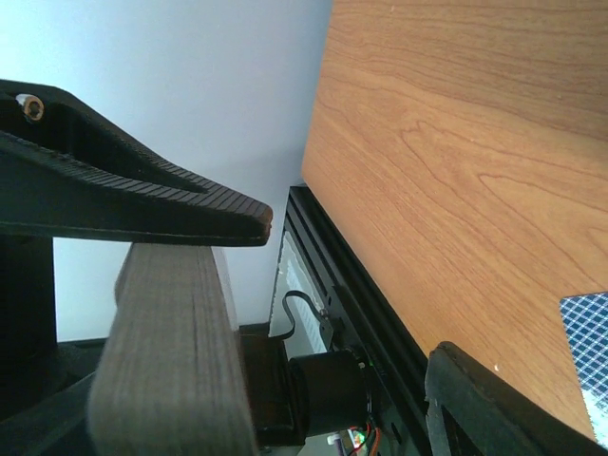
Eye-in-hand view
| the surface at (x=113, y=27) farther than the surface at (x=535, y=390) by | 21.7 cm |
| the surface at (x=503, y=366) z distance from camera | 18.9 cm |
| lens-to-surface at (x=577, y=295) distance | 15.4 cm |
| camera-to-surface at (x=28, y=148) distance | 6.4 cm |
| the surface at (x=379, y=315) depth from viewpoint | 31.8 cm |
